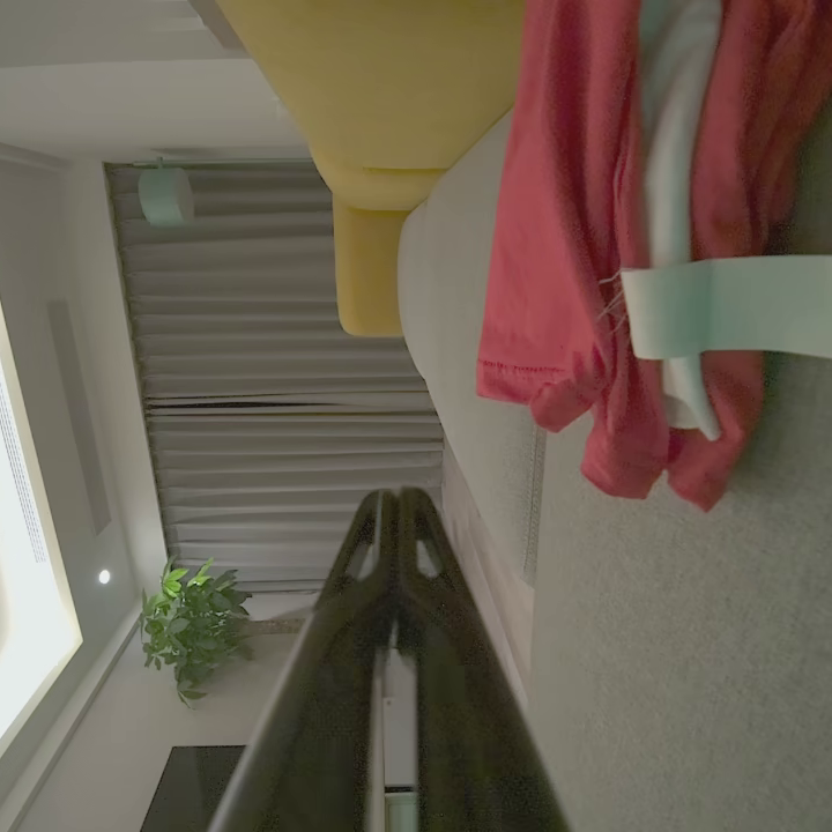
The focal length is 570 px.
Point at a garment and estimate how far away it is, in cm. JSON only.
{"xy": [565, 232], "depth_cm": 17.0}
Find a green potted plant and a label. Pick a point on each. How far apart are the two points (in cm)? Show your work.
Green potted plant: pixel (192, 625), depth ≈ 345.4 cm
Label: pixel (737, 305), depth ≈ 15.1 cm
Difference across the image ≈ 167.7 cm
Depth difference = 345.4 - 15.1 = 330.3 cm
Distance = sqrt(difference across the image^2 + depth difference^2) = sqrt(167.7^2 + 330.3^2) = 370.4 cm
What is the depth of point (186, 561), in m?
4.26
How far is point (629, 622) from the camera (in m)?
0.25
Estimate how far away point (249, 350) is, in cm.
375.2
